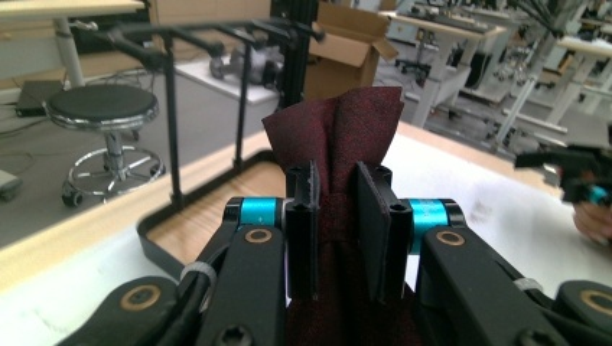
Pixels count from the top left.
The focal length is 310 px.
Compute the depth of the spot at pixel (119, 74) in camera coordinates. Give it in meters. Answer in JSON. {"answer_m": 2.40}
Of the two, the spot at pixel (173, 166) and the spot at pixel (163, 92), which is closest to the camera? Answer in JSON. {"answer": "spot at pixel (173, 166)"}
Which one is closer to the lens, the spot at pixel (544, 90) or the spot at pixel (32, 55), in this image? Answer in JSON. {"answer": "spot at pixel (32, 55)"}
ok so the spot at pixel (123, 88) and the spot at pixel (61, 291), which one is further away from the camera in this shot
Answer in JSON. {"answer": "spot at pixel (123, 88)"}
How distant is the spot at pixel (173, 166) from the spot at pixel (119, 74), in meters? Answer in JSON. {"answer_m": 2.59}
